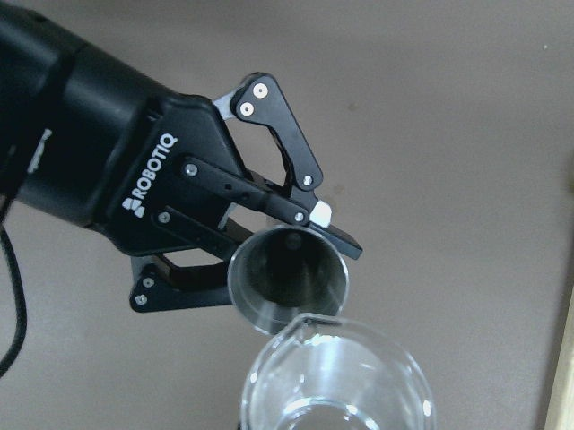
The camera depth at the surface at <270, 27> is 15.5 inches.
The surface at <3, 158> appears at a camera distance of 5.6 inches.
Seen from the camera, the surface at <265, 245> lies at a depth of 7.6 inches.
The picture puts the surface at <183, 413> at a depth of 14.9 inches.
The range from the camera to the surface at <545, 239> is 14.3 inches.
